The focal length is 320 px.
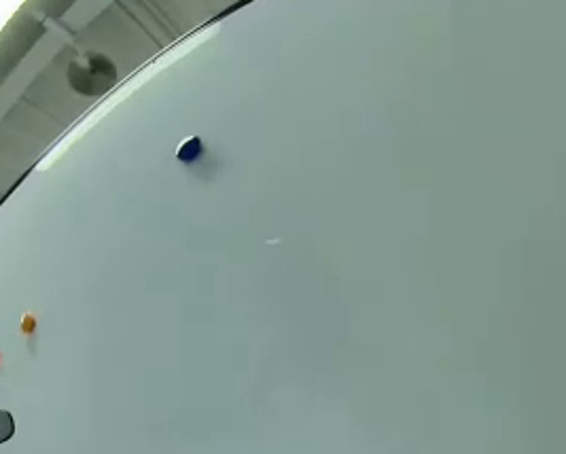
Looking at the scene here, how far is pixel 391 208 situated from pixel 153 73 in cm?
42.6

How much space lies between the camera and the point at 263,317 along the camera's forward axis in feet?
0.697

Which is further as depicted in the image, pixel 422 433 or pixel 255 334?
pixel 255 334

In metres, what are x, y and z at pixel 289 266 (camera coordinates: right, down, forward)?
(0.005, 0.027, 0.224)

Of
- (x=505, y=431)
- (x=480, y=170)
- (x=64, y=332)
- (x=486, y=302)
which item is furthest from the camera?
(x=64, y=332)

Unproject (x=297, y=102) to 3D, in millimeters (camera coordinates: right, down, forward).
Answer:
(14, -113, 297)

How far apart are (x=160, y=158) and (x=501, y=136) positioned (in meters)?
0.319

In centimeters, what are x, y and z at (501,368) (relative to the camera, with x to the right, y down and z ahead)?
(12.0, 6.8, 14.5)

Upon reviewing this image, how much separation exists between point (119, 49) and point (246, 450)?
5.507ft

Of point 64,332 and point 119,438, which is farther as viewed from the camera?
point 64,332

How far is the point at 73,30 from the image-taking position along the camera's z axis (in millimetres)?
1178

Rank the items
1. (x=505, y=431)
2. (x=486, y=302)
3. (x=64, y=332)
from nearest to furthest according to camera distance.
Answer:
(x=505, y=431) → (x=486, y=302) → (x=64, y=332)

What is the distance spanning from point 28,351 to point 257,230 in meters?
0.343

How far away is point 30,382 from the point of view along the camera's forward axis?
284 mm

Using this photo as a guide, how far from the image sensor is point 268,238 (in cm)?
24.1

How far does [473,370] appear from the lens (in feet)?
0.491

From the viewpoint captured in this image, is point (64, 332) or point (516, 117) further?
point (64, 332)

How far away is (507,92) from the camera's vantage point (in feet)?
0.728

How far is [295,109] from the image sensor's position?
29.4 cm

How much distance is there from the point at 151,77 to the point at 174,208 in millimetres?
280

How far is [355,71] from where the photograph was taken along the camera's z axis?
11.32 inches

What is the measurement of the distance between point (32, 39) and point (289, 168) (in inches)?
61.54

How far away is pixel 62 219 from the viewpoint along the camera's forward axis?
1.333 ft
